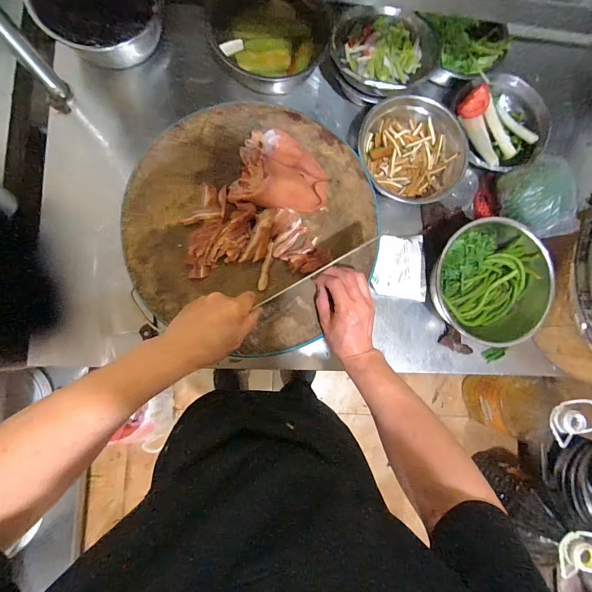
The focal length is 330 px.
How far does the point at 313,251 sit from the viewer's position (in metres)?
0.524

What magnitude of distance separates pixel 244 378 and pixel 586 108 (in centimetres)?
135.5

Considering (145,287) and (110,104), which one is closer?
(145,287)

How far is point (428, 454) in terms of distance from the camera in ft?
1.235

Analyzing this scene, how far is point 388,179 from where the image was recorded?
70.1 cm

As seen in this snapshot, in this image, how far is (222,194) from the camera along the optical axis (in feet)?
1.686

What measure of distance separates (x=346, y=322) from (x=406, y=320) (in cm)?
28.0

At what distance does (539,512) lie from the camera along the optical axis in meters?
1.101

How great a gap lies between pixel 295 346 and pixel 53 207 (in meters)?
0.556

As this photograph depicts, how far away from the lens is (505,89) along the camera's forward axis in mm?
733

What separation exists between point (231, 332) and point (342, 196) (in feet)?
0.998

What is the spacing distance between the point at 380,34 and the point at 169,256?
63.3cm

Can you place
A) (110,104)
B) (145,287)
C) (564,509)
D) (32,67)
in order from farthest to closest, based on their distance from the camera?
1. (564,509)
2. (110,104)
3. (32,67)
4. (145,287)

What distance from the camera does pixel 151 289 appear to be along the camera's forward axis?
1.672ft

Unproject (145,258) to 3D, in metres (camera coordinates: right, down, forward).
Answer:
(-0.232, -0.057, 0.507)

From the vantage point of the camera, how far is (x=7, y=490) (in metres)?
0.254

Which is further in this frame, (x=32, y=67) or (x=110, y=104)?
(x=110, y=104)

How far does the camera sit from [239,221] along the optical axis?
1.644ft

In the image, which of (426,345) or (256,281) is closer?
(256,281)

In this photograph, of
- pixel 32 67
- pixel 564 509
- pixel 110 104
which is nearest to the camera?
pixel 32 67

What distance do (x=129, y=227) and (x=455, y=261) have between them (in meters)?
0.607

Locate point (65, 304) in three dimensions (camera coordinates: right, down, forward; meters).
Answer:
(-0.443, 0.018, 0.629)

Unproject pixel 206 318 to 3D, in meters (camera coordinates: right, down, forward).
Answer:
(-0.102, 0.026, 0.374)
